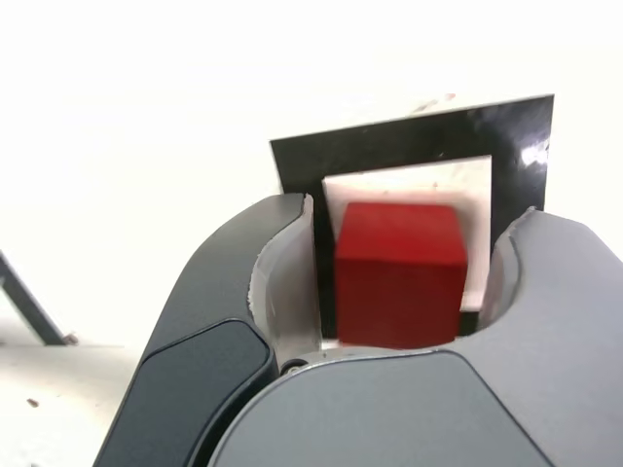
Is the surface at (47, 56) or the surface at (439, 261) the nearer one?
It looks like the surface at (439, 261) is nearer.
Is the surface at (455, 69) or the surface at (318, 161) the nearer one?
It looks like the surface at (455, 69) is nearer.
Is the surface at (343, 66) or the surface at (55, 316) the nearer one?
It looks like the surface at (343, 66) is nearer.
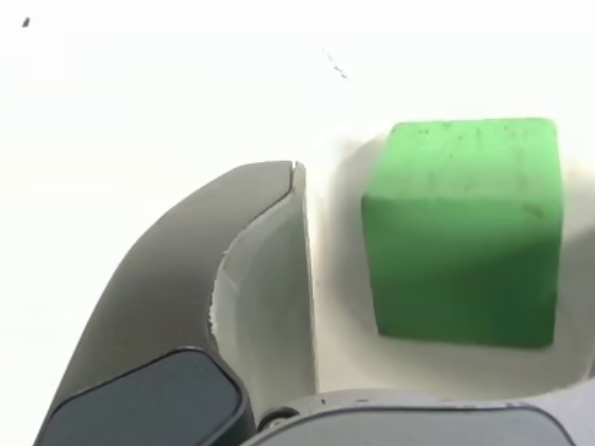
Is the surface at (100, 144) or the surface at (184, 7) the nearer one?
It looks like the surface at (184, 7) is nearer.
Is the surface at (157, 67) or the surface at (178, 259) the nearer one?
It looks like the surface at (178, 259) is nearer.
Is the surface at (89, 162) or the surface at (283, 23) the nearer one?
It looks like the surface at (283, 23) is nearer.
